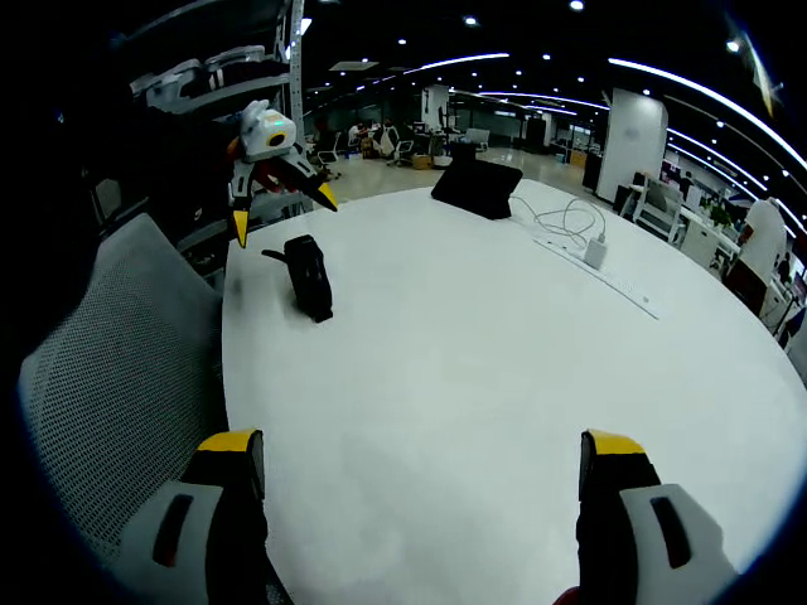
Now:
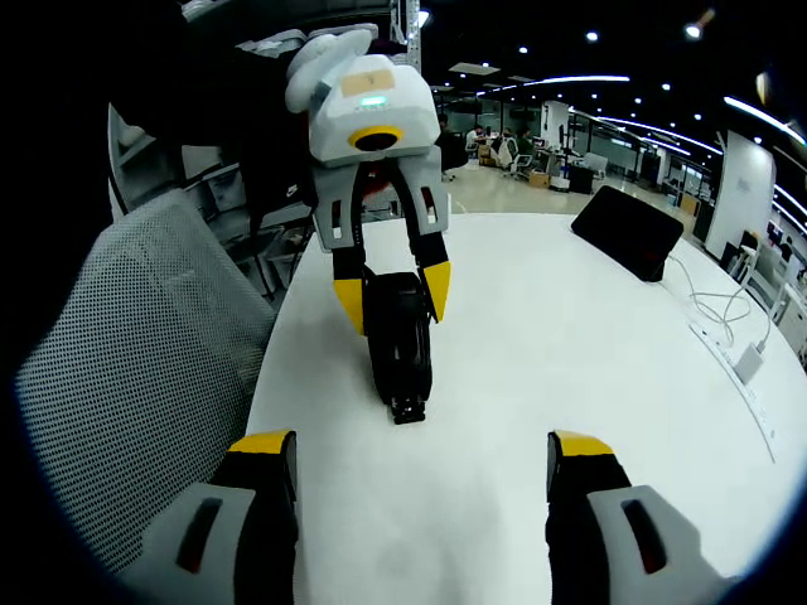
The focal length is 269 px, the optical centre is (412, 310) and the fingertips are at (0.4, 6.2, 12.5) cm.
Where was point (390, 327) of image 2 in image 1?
[300, 260]
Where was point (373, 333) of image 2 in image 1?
[292, 267]
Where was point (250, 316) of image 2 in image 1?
[204, 302]
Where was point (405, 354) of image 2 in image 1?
[312, 273]
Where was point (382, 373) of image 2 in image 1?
[300, 289]
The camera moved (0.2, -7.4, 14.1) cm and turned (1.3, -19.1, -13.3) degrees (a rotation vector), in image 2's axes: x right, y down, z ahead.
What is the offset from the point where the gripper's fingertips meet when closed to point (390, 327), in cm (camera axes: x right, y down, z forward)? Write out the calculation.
In image 1: (300, 260)
Lens distortion: too large to triangulate
Depth ≈ 18.0 cm
Right of the camera = (x − centre x) × depth ÷ focal length = (390 − 412) × 18.0 ÷ 269 = -1.5 cm
Down from the camera = (y − centre y) × depth ÷ focal length = (327 − 310) × 18.0 ÷ 269 = 1.1 cm
Offset = (right, down, depth) − fingertips = (-1.5, 1.1, 18.0) − (0.4, 6.2, 12.5) = (-1.9, -5.1, 5.5) cm
Between the fingers? no
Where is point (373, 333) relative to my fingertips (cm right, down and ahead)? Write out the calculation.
In image 1: (292, 267)
Lens distortion: too large to triangulate
Depth ≈ 18.7 cm
Right of the camera = (x − centre x) × depth ÷ focal length = (373 − 412) × 18.7 ÷ 269 = -2.7 cm
Down from the camera = (y − centre y) × depth ÷ focal length = (333 − 310) × 18.7 ÷ 269 = 1.6 cm
Offset = (right, down, depth) − fingertips = (-2.7, 1.6, 18.7) − (0.4, 6.2, 12.5) = (-3.1, -4.6, 6.2) cm
Between the fingers? no
